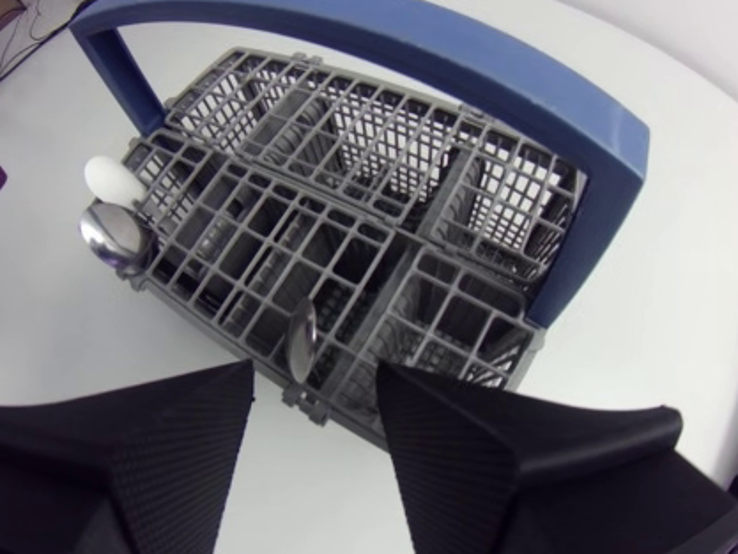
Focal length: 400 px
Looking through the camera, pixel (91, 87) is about 415 millimetres away.
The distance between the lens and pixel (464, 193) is 166 millimetres.
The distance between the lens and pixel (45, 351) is 278 millimetres.
